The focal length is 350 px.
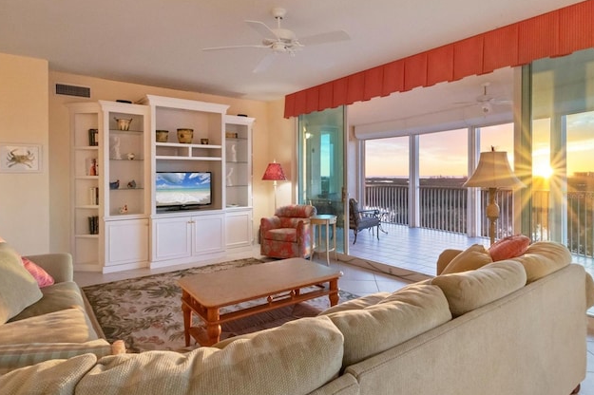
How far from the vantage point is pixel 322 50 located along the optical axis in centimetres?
378

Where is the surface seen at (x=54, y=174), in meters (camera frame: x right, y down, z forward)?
(-3.13, -0.30, 4.56)

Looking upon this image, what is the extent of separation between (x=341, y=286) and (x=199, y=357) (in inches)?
129

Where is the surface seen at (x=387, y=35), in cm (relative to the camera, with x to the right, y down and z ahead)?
(86, -155, 339)

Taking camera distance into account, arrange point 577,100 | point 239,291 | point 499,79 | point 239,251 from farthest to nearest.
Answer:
point 239,251 > point 499,79 > point 577,100 > point 239,291

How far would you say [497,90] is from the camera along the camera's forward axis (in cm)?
543

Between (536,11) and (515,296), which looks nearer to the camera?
(515,296)

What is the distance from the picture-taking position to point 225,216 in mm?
5509

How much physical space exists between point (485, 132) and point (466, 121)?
2.30 ft

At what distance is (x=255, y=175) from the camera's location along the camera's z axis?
250 inches

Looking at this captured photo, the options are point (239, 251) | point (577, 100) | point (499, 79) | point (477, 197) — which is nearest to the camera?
point (577, 100)

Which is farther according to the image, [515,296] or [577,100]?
[577,100]

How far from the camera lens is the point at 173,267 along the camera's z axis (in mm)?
4815

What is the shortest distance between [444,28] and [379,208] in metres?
6.04

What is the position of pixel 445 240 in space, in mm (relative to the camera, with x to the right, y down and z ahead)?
(2846, 829, 6813)

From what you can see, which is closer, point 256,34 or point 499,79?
point 256,34

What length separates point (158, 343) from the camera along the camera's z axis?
2.65 metres

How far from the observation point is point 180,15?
9.75ft

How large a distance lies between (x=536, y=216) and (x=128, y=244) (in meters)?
4.69

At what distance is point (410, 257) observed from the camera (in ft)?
17.5

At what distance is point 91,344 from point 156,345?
5.34ft

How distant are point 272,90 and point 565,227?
4.15 meters

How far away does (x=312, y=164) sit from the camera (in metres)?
5.73
